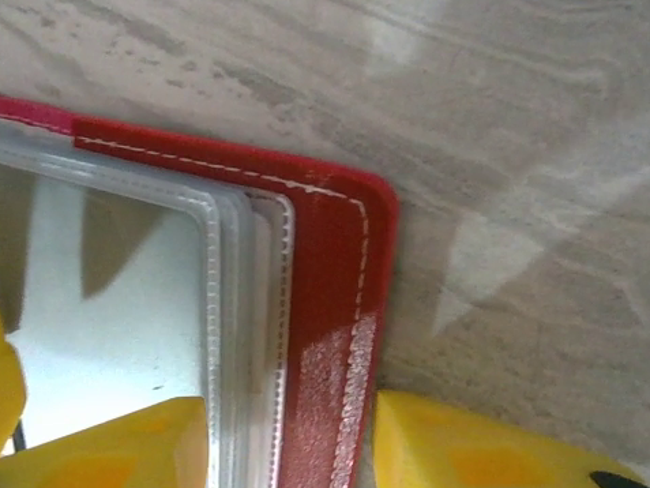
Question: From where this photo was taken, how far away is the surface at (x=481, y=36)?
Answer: That's 2.6 inches.

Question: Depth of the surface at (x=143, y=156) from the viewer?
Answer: 3.4 inches or so.

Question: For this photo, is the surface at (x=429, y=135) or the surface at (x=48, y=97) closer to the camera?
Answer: That would be the surface at (x=429, y=135).

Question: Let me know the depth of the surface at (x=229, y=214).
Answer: I'd estimate 3.1 inches.

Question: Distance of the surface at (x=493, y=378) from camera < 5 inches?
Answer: yes

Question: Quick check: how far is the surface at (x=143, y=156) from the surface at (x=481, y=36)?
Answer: ~2.2 inches

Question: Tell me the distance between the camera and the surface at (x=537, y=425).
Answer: Close to 3.4 inches.

